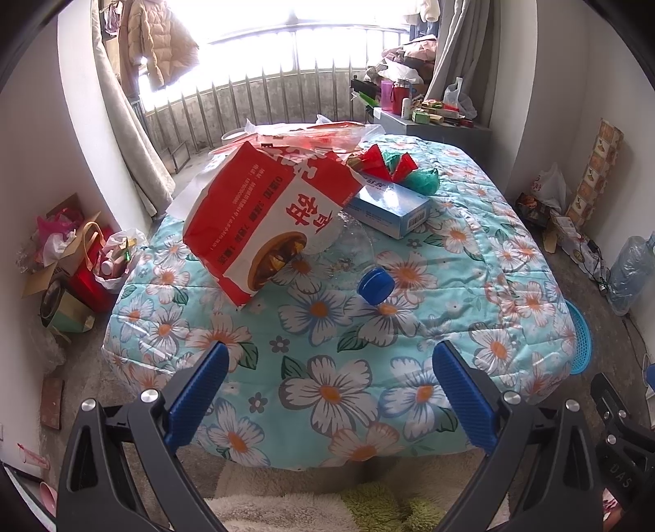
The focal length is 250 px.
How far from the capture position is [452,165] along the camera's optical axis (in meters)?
0.443

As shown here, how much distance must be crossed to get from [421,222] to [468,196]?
0.157m

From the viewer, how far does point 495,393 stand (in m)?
0.066

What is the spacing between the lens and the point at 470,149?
1.014m

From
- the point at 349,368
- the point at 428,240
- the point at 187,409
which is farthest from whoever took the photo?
the point at 428,240

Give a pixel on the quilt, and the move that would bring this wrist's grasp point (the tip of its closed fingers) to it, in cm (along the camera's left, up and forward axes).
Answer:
(471, 287), offset (-15.6, 2.2, 11.1)

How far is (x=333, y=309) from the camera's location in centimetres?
23.4

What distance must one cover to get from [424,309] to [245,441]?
0.658 feet

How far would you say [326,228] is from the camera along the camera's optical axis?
0.722 feet

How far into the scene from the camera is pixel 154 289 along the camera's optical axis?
0.257m

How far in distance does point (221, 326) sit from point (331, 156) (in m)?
0.184

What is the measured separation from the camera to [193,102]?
1.598 metres

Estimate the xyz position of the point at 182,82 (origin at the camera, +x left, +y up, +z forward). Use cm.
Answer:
(125.6, 167.3, 141.3)

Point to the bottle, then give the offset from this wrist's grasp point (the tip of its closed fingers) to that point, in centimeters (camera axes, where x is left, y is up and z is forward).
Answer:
(360, 262), offset (-3.6, 4.9, 14.2)

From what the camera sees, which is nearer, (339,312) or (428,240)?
(339,312)

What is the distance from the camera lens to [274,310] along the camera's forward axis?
236 millimetres

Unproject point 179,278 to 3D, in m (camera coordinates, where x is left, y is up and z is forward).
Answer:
(0.179, -0.004, 0.267)

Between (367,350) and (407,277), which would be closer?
(367,350)

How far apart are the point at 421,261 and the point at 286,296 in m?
0.148
